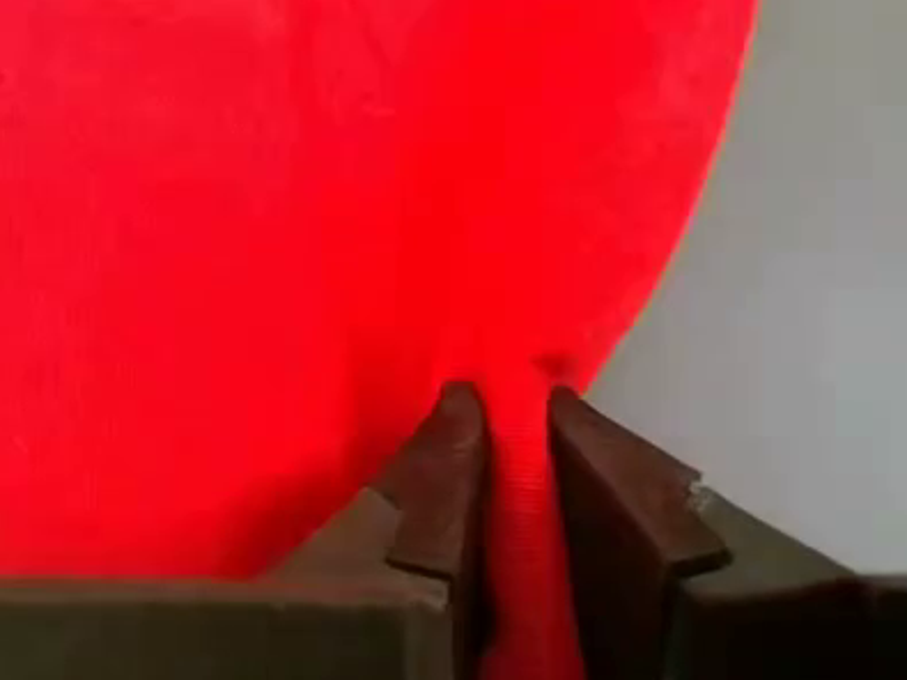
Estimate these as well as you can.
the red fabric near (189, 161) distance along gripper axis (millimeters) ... 45
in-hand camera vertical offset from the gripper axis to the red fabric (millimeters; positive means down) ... -33
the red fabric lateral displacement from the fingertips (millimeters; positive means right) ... -58
